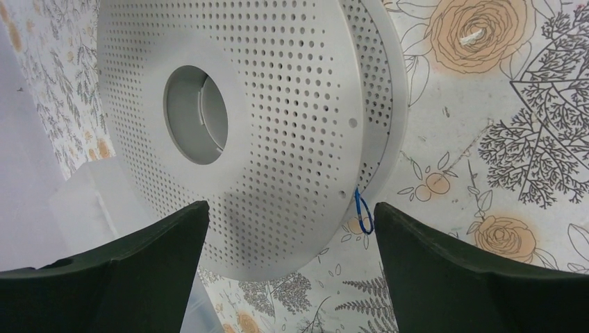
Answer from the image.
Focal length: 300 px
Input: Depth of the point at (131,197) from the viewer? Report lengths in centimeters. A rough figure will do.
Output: As far as I can tell, the point at (131,197) is 31cm from the camera.
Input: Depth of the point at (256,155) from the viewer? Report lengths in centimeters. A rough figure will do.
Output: As far as I can tell, the point at (256,155) is 14cm from the camera.
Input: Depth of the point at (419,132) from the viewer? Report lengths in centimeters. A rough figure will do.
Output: As far as I can tell, the point at (419,132) is 16cm from the camera.
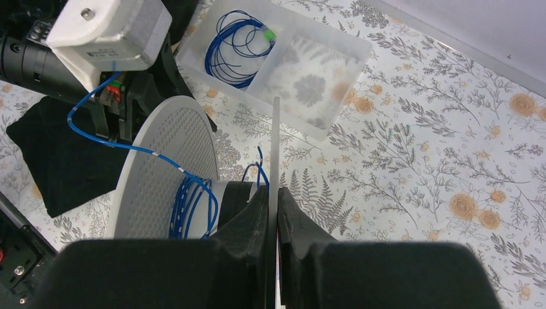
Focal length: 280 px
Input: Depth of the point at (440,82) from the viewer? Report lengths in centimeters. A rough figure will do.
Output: As far as I can tell, the point at (440,82) is 48cm from the camera.
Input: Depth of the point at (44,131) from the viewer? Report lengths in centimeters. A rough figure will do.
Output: As far as I can tell, the point at (44,131) is 51cm from the camera.
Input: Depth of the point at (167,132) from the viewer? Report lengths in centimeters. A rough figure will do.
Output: As far as I can tell, the point at (167,132) is 15cm from the camera.
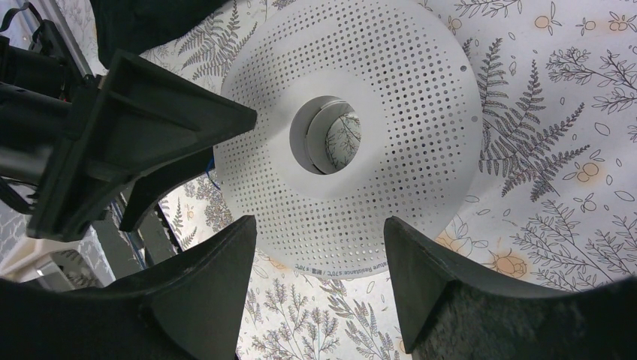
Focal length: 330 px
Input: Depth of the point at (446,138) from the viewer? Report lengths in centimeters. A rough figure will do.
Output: As far as I can tell, the point at (446,138) is 19cm from the camera.
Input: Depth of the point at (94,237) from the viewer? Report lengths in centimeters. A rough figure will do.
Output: As far as I can tell, the point at (94,237) is 45cm from the camera.
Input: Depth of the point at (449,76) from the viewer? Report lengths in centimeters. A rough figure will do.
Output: As far as I can tell, the point at (449,76) is 19cm from the camera.
